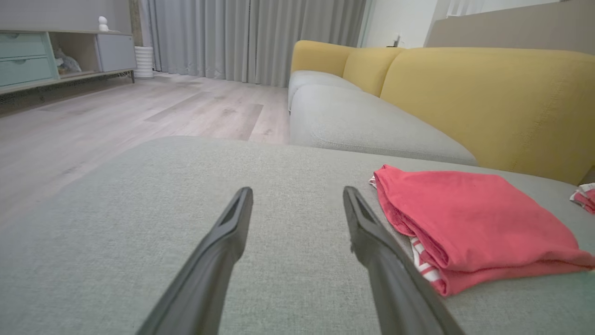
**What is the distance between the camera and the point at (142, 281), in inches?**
about 7 inches

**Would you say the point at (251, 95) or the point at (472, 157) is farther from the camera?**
the point at (251, 95)

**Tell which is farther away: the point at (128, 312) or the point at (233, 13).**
the point at (233, 13)

